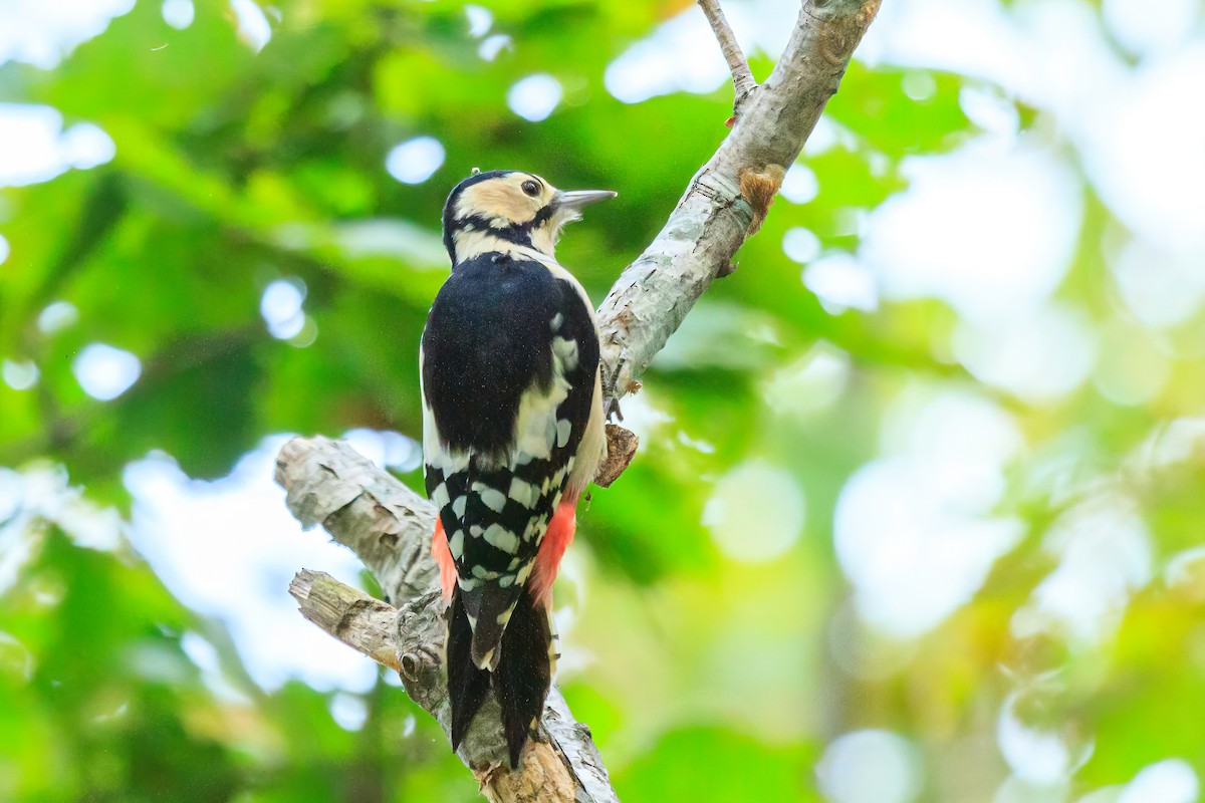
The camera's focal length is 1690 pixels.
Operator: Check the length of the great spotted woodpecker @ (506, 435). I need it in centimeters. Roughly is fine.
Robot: 22
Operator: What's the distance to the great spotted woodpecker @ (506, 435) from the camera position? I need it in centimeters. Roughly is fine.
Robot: 61
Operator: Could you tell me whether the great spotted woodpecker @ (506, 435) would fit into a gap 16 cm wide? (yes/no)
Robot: Yes
